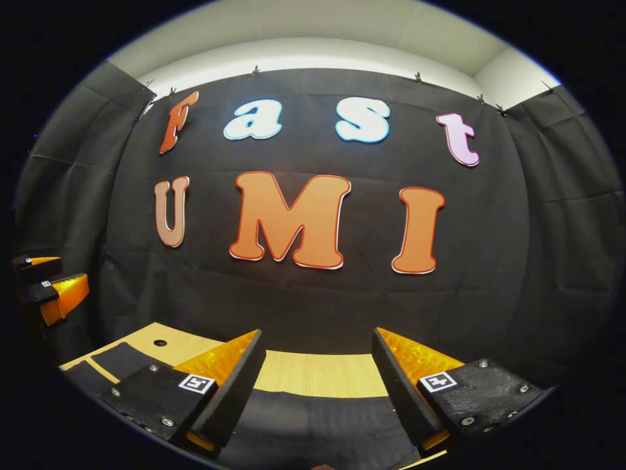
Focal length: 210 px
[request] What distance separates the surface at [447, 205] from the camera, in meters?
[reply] The depth is 0.616 m.
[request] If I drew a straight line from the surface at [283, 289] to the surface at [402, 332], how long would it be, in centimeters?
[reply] Looks like 46.7 cm.
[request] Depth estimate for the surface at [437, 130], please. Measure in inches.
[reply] The depth is 24.3 in.
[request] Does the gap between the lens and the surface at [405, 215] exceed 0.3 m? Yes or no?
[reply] yes
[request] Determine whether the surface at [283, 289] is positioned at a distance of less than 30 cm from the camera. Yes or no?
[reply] no
